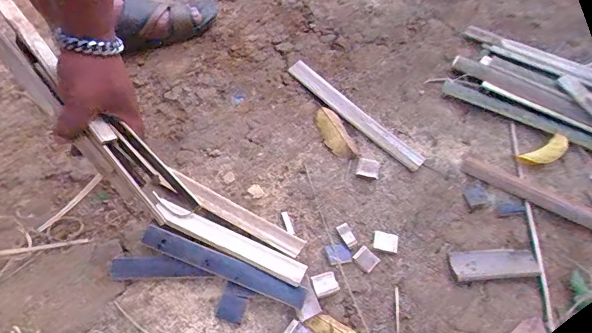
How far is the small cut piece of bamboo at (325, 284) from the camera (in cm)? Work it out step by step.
Edges: (313, 289), (338, 282)
Real size ≈ 3.0 cm
Size in pixels = √((338 - 313)² + (289 - 282)²) = 26 px
Focal length ≈ 400 px
Depth = focal length · real size / size in pixels = 400 · 3.0 / 26 = 46.2 cm
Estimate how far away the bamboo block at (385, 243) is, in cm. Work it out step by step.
Edges: (373, 240), (398, 244)
Real size ≈ 3.3 cm
Size in pixels = √((398 - 373)² + (244 - 240)²) = 25 px
Depth = focal length · real size / size in pixels = 400 · 3.3 / 25 = 52.8 cm
